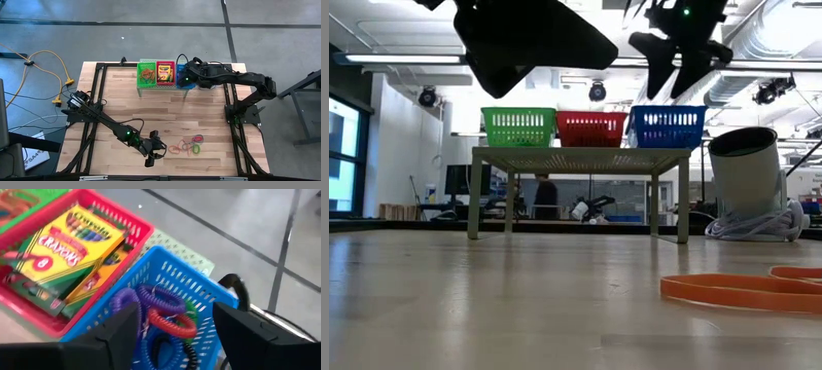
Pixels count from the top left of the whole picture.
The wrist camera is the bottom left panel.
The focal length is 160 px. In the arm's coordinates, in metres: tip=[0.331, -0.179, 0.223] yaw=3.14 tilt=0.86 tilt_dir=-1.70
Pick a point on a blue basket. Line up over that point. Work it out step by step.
Blue basket: at (165, 275)
Where the gripper would land: (166, 326)
Offset right in the picture ≈ 0.001 m
Offset up in the picture ≈ 0.063 m
Picture right, in the arm's axes = (cos(yaw), sin(yaw)) = (cos(3.14), sin(3.14)) = (-1.000, 0.002)
Picture up, in the arm's axes = (-sin(yaw), cos(yaw)) = (-0.002, -1.000)
Move = offset right × picture right + offset up × picture up = 0.001 × (-1.000, 0.002) + 0.063 × (-0.002, -1.000) = (-0.001, -0.063) m
Target = tip + move = (0.331, -0.179) + (-0.001, -0.063) = (0.330, -0.242) m
Distance to move = √((-0.001)² + (-0.063)²) = 0.063 m
Already lined up (within 0.02 m)? 0.063 ≥ 0.02, so no
